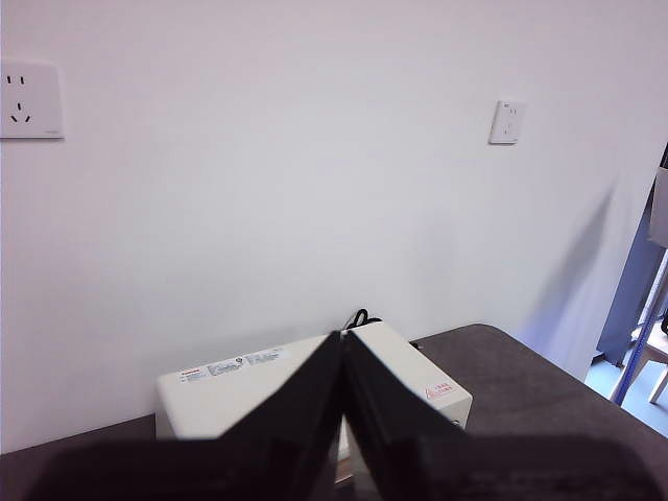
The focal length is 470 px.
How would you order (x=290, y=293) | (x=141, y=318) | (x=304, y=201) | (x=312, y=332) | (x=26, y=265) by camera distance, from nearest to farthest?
(x=26, y=265)
(x=141, y=318)
(x=304, y=201)
(x=290, y=293)
(x=312, y=332)

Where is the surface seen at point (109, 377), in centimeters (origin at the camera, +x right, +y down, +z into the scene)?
(-37.5, 20.4, 76.9)

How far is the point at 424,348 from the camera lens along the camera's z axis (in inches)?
44.13

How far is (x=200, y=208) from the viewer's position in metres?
0.744

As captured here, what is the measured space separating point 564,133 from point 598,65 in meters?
0.167

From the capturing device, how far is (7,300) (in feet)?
2.133

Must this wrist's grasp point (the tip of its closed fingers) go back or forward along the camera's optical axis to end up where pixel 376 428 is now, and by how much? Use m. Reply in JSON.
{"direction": "back", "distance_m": 0.042}

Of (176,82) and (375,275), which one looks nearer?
(176,82)

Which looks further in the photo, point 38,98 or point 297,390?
point 38,98

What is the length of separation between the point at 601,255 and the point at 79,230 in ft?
4.660

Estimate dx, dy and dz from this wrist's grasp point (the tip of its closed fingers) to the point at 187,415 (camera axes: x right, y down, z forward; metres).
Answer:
(-0.178, 0.160, 0.424)

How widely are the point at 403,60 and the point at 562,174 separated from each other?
1.981ft

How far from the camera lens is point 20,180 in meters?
0.605

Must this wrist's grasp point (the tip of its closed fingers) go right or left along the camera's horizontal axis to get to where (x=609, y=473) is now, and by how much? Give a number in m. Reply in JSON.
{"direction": "right", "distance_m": 0.028}

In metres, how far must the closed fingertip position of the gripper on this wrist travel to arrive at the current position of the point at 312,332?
0.855

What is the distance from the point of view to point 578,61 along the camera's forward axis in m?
1.072

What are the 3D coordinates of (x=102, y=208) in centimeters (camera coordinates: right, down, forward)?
(-33.6, -6.0, 66.9)

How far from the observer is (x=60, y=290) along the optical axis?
26.80 inches

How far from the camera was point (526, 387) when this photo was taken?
101.6 centimetres

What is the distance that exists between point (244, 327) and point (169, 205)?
27.3 centimetres

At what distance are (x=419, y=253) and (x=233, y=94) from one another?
530 millimetres

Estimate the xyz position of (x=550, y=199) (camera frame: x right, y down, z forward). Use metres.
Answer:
(0.537, -0.132, 1.223)

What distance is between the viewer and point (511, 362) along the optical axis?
1.102m

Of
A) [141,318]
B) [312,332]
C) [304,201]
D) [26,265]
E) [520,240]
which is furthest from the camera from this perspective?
[520,240]

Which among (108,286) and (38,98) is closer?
(38,98)

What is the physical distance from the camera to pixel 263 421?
0.084m

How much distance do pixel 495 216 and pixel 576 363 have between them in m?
0.862
